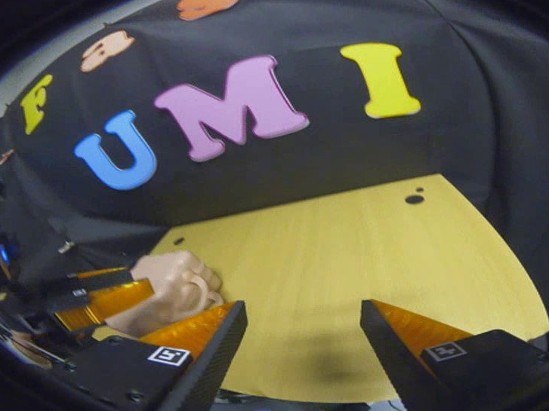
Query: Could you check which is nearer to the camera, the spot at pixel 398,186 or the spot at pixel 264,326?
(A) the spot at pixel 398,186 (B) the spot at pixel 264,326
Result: B
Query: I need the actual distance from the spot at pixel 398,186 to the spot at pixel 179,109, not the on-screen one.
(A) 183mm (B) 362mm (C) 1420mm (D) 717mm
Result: D
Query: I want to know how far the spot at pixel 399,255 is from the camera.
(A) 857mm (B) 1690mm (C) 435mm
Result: C
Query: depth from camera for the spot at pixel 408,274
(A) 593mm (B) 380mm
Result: B
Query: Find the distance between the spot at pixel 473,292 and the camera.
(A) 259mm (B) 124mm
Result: A
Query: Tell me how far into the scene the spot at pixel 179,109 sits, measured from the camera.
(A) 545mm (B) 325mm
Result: A
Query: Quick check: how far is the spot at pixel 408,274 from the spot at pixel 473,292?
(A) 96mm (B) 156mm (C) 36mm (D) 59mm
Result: B
